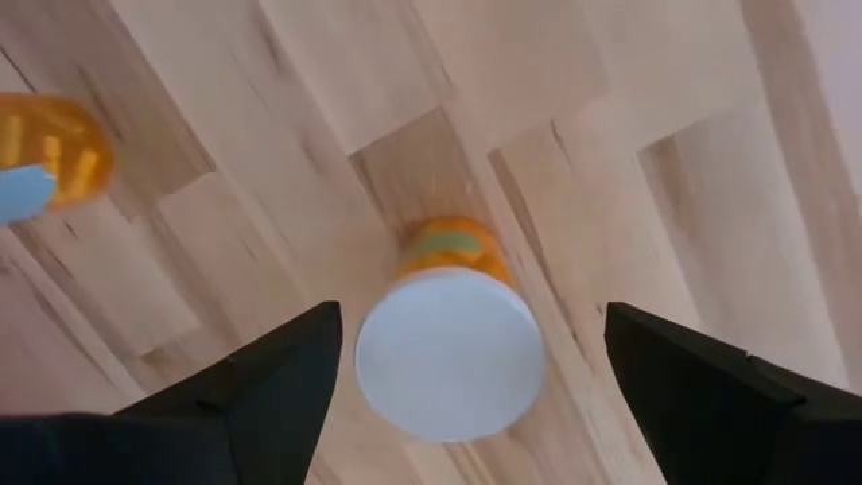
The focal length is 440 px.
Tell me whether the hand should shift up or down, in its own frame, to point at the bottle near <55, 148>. up
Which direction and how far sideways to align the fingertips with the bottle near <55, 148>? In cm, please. left by 13.1 centimeters
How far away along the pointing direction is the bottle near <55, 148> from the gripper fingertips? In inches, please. 1.7 inches
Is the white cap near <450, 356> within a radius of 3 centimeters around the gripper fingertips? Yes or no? yes
